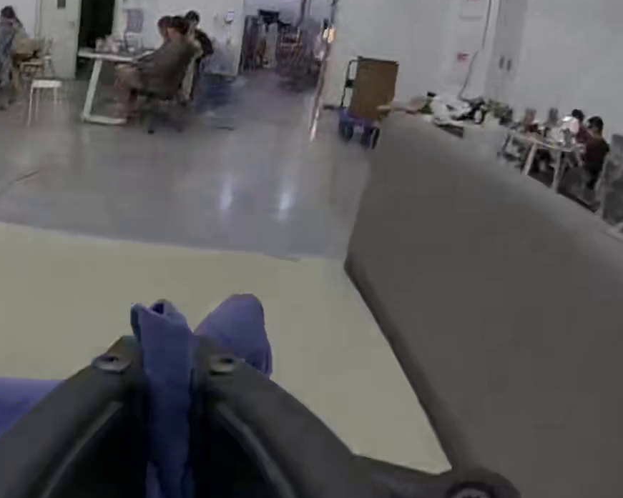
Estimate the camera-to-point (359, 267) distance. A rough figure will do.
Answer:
1.3 m
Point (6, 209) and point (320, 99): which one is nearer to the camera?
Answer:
point (6, 209)
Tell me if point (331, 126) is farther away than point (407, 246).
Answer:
yes
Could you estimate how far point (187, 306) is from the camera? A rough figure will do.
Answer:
1.0 m
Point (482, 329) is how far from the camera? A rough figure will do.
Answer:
0.8 m
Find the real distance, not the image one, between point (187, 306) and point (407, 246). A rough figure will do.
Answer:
0.6 m
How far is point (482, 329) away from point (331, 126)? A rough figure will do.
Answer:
5.6 m
